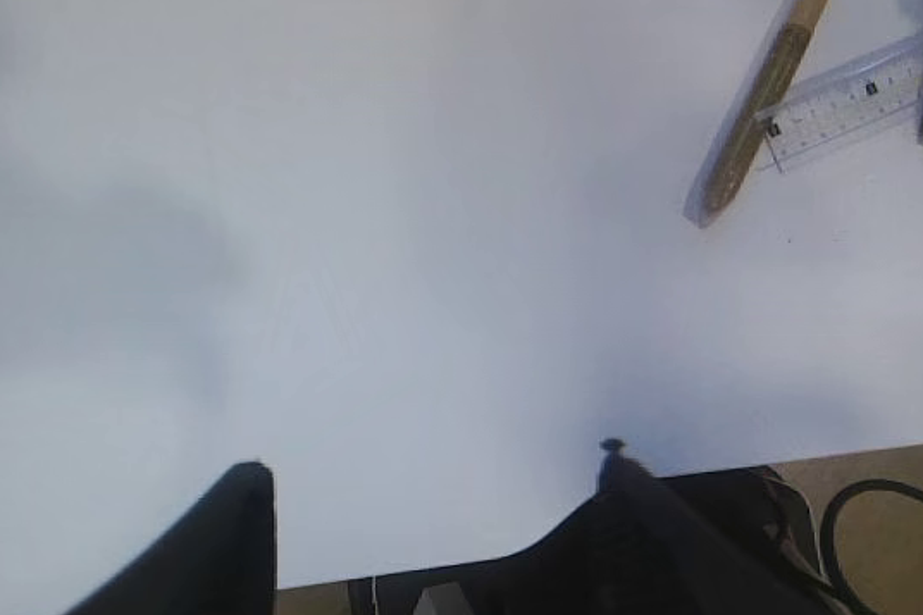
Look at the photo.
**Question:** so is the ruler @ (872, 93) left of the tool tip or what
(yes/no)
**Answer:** No.

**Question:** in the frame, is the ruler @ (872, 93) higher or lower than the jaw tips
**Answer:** Higher.

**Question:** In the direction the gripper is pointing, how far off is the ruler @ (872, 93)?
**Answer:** Roughly 0.299 m.

